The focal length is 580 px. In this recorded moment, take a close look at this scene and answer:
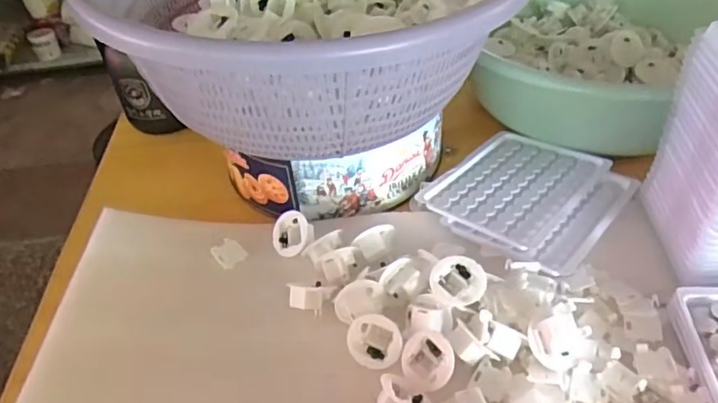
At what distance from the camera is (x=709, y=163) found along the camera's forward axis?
0.326 m

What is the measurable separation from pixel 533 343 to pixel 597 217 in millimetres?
133

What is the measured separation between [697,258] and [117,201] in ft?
1.577

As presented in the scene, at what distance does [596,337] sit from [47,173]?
1.707m

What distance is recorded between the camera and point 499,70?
1.450ft

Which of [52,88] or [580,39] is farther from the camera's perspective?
[52,88]

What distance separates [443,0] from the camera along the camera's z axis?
1.234 feet

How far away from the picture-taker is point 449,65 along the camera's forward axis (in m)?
0.352

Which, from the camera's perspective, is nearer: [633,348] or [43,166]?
[633,348]

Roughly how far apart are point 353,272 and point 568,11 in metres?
0.392

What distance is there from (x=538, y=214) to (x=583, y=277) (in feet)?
0.186

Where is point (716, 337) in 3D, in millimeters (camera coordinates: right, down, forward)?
(192, 73, 310)

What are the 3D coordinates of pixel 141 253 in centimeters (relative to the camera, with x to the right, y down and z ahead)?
(-14.9, 3.6, 39.5)

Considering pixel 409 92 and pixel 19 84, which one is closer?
pixel 409 92

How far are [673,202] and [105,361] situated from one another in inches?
14.46

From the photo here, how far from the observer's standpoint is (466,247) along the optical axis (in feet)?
1.321

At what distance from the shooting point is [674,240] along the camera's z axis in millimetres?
373

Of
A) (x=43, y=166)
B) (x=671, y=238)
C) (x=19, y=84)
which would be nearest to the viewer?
(x=671, y=238)

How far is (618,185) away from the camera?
0.439m

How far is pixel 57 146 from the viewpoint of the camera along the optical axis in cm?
170.8

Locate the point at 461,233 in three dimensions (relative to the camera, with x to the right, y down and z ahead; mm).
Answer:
(72, 22, 409)

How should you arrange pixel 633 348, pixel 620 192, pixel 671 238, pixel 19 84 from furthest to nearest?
pixel 19 84 > pixel 620 192 > pixel 671 238 > pixel 633 348

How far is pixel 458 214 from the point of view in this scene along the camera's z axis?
413 mm
